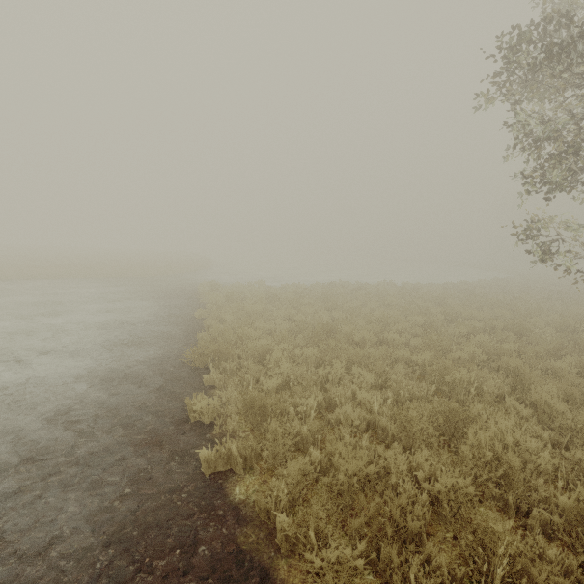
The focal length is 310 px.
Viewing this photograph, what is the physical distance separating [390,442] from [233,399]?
2.73 m

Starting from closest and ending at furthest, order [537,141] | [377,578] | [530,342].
[377,578]
[537,141]
[530,342]

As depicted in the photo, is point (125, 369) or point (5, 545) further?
point (125, 369)

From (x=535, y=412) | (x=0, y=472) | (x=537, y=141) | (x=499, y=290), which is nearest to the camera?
(x=0, y=472)

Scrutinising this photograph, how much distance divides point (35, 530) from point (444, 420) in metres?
5.07

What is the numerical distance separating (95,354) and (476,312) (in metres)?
12.4

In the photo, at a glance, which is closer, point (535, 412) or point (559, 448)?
point (559, 448)

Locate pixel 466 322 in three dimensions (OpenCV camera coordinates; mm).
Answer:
(6012, 1079, 10511)

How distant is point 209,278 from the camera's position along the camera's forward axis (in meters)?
23.6

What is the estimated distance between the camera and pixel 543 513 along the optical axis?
312 cm

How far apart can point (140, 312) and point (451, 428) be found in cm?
1137

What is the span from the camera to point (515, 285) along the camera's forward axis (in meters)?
22.8

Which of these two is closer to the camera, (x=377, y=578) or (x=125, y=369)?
(x=377, y=578)

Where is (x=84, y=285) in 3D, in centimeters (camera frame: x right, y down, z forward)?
(-1198, -36, 1805)

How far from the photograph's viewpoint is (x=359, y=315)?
11270 millimetres

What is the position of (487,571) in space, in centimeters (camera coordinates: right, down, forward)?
(167, 238, 255)

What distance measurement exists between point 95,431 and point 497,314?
13.5 metres

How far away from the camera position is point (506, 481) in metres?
3.55

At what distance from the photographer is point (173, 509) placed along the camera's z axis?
3.34 m

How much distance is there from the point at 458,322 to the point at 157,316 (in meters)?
10.5

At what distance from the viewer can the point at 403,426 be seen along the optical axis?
445cm

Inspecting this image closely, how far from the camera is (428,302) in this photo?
14.1 metres
